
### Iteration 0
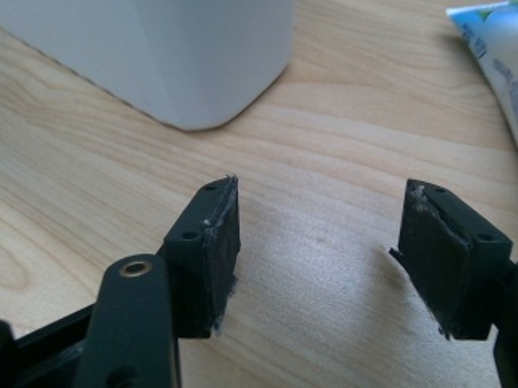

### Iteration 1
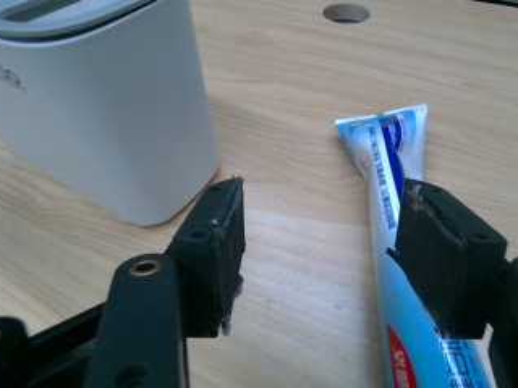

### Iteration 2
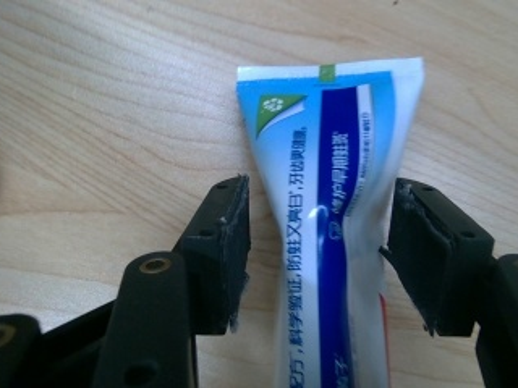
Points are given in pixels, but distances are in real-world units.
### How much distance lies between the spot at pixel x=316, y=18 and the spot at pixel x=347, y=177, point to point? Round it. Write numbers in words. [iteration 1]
twenty-two centimetres

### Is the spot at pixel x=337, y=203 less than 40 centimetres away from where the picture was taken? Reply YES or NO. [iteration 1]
YES

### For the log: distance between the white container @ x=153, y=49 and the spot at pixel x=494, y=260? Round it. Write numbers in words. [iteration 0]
ten centimetres

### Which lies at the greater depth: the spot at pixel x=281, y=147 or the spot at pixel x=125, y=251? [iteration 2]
the spot at pixel x=125, y=251

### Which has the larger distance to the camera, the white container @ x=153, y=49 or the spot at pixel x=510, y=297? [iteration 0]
the white container @ x=153, y=49

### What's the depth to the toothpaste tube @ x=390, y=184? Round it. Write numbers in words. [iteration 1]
sixteen centimetres

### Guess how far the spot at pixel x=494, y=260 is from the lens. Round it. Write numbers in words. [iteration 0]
six centimetres

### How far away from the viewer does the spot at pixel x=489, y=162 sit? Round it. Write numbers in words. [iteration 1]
twenty-one centimetres

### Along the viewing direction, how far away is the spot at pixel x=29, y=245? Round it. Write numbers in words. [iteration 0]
twelve centimetres

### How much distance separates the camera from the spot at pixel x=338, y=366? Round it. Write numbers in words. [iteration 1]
fifteen centimetres

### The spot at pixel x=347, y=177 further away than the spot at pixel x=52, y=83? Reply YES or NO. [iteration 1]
YES

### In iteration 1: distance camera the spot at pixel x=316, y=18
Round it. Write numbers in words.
thirty-six centimetres

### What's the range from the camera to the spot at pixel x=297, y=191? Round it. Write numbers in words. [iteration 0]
twelve centimetres

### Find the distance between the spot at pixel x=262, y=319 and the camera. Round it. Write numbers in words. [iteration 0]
ten centimetres

